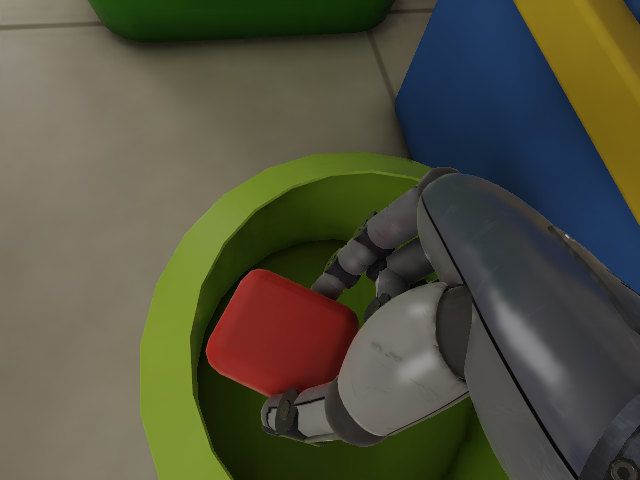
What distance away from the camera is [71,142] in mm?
434

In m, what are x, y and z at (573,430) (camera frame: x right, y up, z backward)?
(0.040, -0.030, -0.065)

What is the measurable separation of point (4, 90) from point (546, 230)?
1.809ft

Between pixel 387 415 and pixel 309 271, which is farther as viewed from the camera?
pixel 309 271

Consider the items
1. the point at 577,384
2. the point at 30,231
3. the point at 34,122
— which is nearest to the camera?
the point at 577,384

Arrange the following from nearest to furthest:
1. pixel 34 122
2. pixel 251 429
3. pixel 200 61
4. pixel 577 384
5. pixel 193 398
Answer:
pixel 577 384 → pixel 193 398 → pixel 251 429 → pixel 34 122 → pixel 200 61

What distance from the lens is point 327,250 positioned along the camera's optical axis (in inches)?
16.46

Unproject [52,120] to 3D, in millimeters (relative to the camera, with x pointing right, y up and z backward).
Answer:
(-286, 128, -441)

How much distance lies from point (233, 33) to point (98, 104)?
0.594ft

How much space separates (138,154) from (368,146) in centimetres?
25.5

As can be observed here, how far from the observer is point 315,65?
0.523m

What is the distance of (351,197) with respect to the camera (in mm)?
344

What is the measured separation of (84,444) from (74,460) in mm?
12

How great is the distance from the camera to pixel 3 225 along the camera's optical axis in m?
0.390

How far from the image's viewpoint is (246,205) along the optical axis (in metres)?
0.259

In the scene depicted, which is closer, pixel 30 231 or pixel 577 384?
pixel 577 384

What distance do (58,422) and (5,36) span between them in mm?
436

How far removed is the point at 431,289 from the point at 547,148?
9.00 inches

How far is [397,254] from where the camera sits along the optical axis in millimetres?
171

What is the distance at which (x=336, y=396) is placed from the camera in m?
0.122

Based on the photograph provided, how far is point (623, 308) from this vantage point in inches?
3.07

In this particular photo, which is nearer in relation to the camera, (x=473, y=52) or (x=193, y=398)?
(x=193, y=398)

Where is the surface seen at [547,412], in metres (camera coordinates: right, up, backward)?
(0.038, -0.029, -0.069)
